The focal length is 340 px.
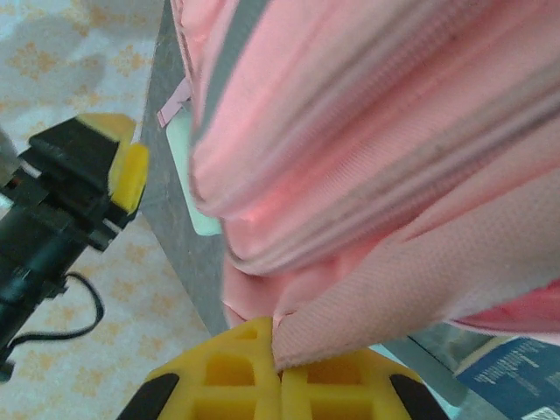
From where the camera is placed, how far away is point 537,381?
0.245 m

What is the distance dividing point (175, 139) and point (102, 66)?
0.175 m

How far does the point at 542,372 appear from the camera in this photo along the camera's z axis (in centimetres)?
24.0

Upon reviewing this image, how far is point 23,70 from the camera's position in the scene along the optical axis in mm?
449

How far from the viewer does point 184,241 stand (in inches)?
26.09

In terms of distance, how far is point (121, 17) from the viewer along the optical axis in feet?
1.510

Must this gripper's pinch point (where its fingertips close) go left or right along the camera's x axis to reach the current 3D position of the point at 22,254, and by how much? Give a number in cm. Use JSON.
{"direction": "left", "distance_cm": 17.6}

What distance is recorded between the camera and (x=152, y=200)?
0.721m

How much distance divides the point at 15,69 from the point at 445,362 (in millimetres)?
609

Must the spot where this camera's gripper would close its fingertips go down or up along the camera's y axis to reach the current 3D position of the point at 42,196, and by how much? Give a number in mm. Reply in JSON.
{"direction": "up", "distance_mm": 42}

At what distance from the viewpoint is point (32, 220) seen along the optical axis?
0.234 metres

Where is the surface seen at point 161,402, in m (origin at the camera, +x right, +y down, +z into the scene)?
(-0.020, 0.032, 0.056)

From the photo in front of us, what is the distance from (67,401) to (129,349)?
0.421 ft

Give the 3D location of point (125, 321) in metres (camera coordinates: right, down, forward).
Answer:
(-0.343, 0.248, 0.737)

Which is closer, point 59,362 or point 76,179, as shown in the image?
point 76,179

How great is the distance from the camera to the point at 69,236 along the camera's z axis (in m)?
0.239

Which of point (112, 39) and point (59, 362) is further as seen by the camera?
point (59, 362)

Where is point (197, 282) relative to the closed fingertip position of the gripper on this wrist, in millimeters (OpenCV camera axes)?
(-171, 113, 581)

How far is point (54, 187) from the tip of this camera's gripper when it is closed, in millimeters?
215

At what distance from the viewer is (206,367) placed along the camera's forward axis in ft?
0.222

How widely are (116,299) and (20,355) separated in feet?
0.607

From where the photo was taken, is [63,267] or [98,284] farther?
[98,284]

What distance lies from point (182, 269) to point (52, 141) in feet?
1.677

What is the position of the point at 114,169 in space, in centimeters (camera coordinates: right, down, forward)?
(-12.3, -2.7, 24.7)

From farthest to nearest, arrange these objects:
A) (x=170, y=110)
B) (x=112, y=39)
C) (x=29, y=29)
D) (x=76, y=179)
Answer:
(x=170, y=110)
(x=112, y=39)
(x=29, y=29)
(x=76, y=179)

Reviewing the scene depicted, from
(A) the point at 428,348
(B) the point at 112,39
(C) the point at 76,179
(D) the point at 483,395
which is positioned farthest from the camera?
(B) the point at 112,39
